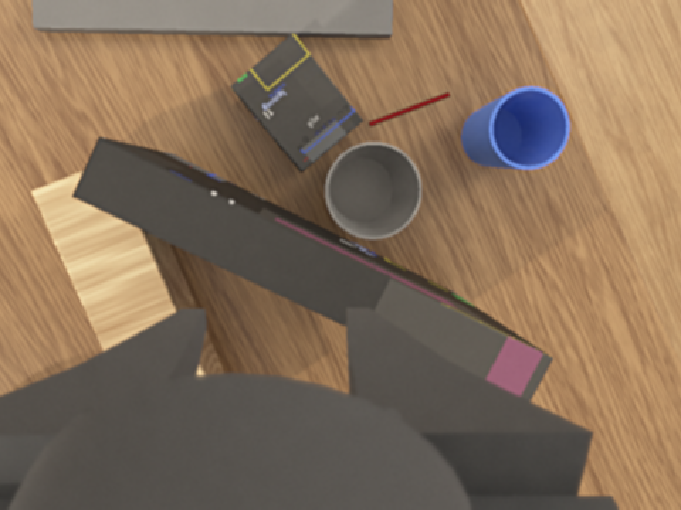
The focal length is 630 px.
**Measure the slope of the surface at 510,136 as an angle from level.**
About 0°.

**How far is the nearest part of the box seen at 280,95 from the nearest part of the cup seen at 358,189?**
About 0.8 cm.

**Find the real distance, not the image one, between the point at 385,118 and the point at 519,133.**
About 7.5 cm.

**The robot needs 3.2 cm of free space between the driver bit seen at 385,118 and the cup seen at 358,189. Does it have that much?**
No.

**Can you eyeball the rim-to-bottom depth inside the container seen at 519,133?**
About 5.1 cm.

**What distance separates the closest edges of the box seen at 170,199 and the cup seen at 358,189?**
About 0.5 cm.

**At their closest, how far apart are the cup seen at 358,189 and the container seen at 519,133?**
About 3.7 cm.

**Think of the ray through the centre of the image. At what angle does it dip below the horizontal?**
About 82°.

